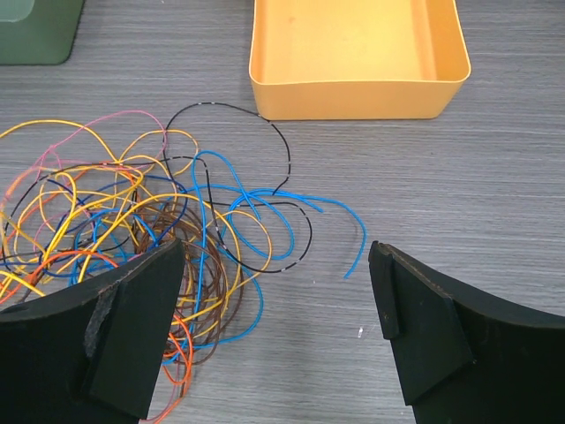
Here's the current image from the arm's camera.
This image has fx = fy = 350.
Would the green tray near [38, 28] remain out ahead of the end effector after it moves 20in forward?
no
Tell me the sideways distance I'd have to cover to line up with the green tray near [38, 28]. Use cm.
23.2cm to the left.
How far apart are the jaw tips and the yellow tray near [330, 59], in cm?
About 27.6cm straight-line.
